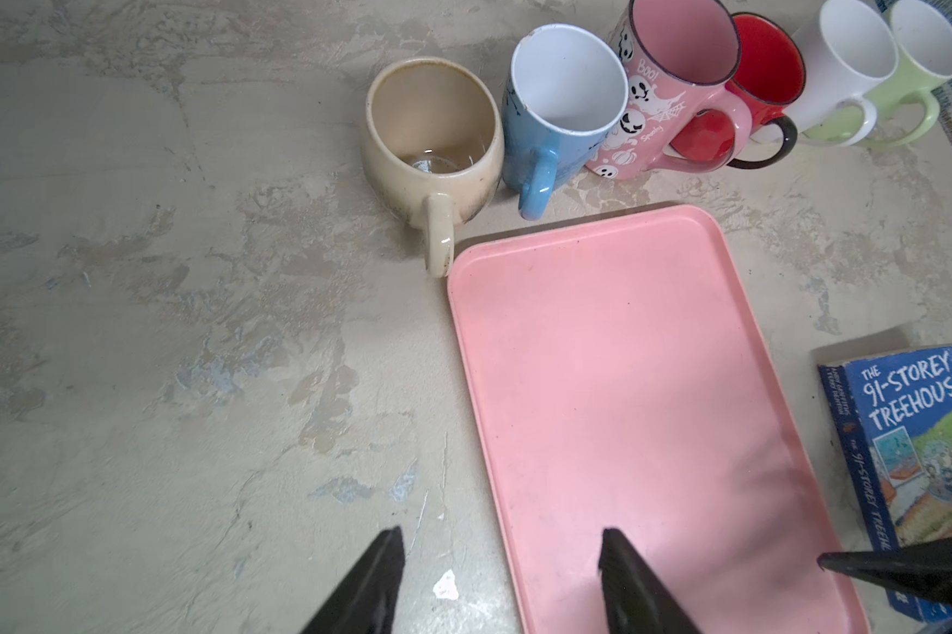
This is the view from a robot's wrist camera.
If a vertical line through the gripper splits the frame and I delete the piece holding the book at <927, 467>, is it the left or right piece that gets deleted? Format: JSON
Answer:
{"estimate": "right"}
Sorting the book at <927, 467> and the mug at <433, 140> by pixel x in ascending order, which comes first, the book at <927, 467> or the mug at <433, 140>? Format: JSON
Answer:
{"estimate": "the mug"}
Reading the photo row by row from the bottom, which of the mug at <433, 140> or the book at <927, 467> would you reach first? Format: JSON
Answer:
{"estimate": "the book"}
